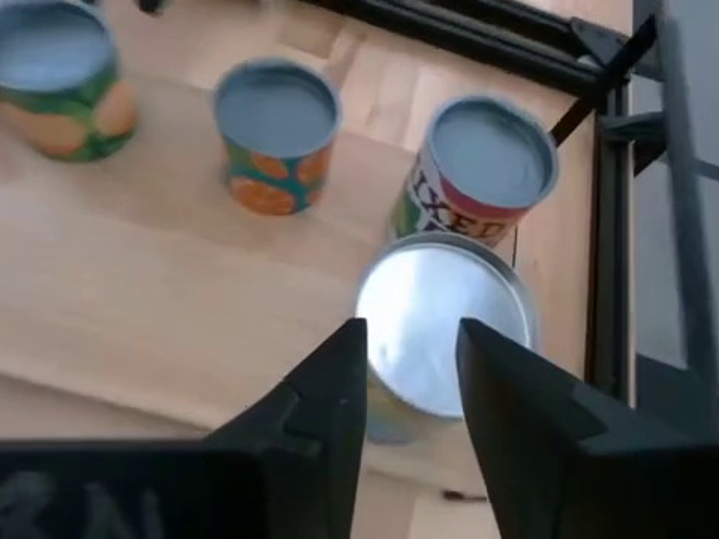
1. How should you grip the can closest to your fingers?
Place one finger on each side of its round body and close gently, taking care not to knock the can right behind it.
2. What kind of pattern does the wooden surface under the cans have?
It has a pale wood grain, with patches of lighter and darker wood.
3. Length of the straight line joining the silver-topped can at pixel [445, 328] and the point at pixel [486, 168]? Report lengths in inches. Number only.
3.7
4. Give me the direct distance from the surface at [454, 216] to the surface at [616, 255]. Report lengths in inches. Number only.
7.0
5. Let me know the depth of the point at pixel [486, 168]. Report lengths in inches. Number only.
8.8
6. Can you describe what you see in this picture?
Four cans with fruit or lettering on some of their labels stand on a light wooden surface beside a black metal frame, with the dark gripper fingers at the bottom of the view near the closest can.
